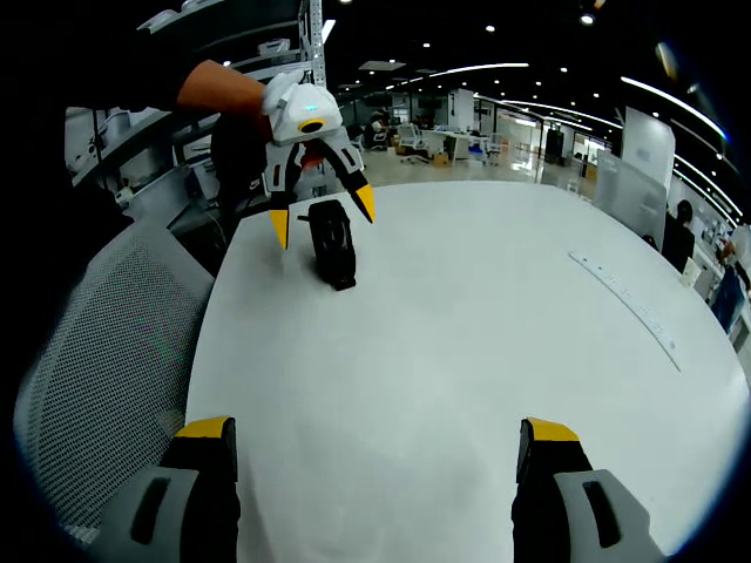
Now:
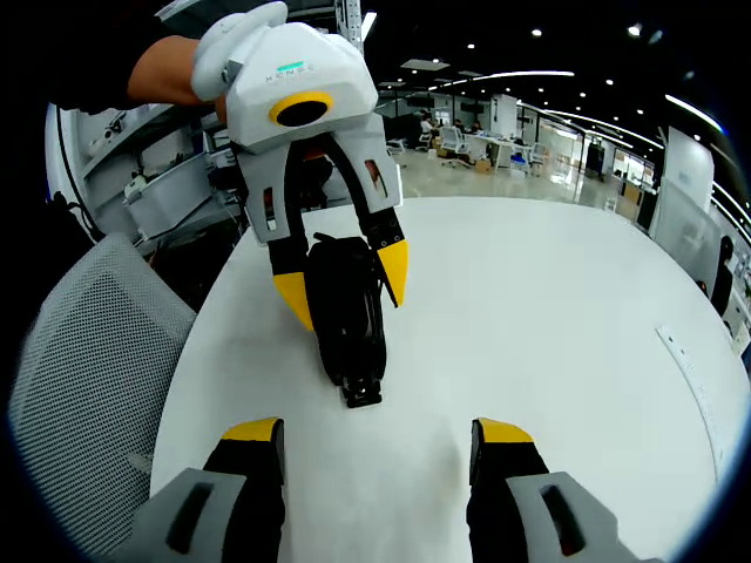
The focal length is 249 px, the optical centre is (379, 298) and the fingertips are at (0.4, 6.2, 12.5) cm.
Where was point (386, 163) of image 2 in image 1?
[353, 150]
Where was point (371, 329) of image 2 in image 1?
[346, 244]
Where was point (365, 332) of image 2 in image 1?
[341, 245]
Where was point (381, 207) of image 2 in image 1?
[354, 169]
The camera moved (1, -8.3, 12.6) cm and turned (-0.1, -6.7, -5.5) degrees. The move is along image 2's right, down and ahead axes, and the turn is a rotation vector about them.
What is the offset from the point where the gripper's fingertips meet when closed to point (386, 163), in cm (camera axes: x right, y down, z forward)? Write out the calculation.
In image 1: (353, 150)
Lens distortion: significant, but it mostly cancels in the depth
Corrected for the turn = (353, 150) rotated by (0.1, 6.7, 5.5) degrees = (396, 149)
Disparity in y = 149 - 163 = -14 px
Pixels from centre = 149 - 298 = -149 px
Depth = (focal length * move down - pixels from centre * move ahead) / disparity = (249 * (-8.3) - (-149) * 12.6) / (-14) = (-2066.7 - (-1877.4)) / (-14) = -189.3 / (-14) = 13.5 cm
Right of the camera ≈ 0.4 cm
Down from the camera ≈ -8.2 cm
Offset = (right, down, depth) - fingertips = (0.4, -8.2, 13.5) - (0.4, 6.2, 12.5) = (0.0, -14.4, 1.0) cm
Would the fingertips close on that exact spot? no
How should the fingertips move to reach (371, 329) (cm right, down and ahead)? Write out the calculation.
In image 1: (346, 244)
Lens distortion: small
Corrected for the turn = (346, 244) rotated by (0.1, 6.7, 5.5) degrees = (381, 242)
Disparity in y = 242 - 329 = -87 px
Pixels from centre = 242 - 298 = -56 px
Depth = (focal length * move down - pixels from centre * move ahead) / disparity = (249 * (-8.3) - (-56) * 12.6) / (-87) = (-2066.7 - (-705.6)) / (-87) = -1361.1 / (-87) = 15.6 cm
Right of the camera = (x - centre x) * depth / focal length = (371 - 379) * 15.6 / 249 = -0.5 cm
Down from the camera = (y - centre y) * depth / focal length = (329 - 298) * 15.6 / 249 = 1.9 cm
Offset = (right, down, depth) - fingertips = (-0.5, 1.9, 15.6) - (0.4, 6.2, 12.5) = (-0.9, -4.3, 3.1) cm
Would the fingertips close on that exact spot? no
